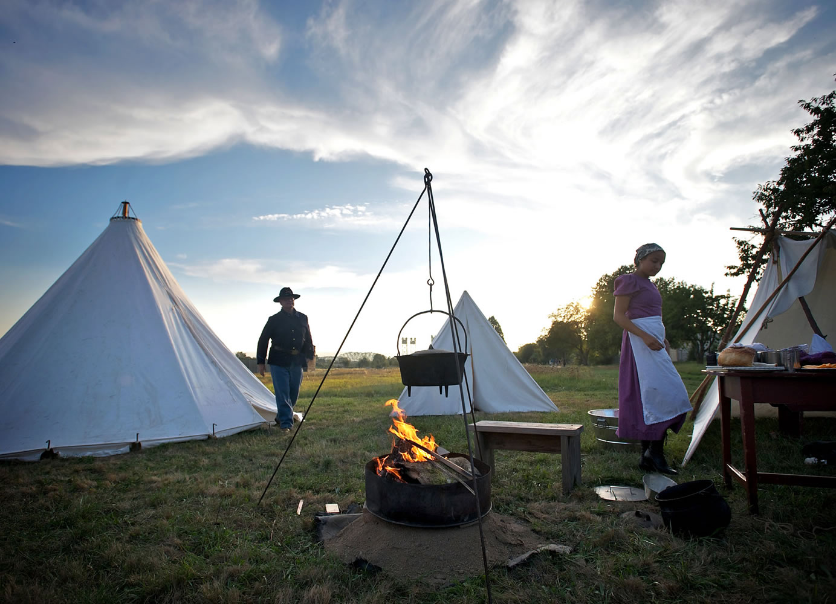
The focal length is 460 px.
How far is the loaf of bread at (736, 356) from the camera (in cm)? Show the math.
Edge pixels: (718, 356), (754, 356)
Actual size ~ 22.2 cm
Size in the image = 754 - 718 = 36 px
Depth = focal length * actual size / size in the image = 460 * 22.2 / 36 = 283.7 cm
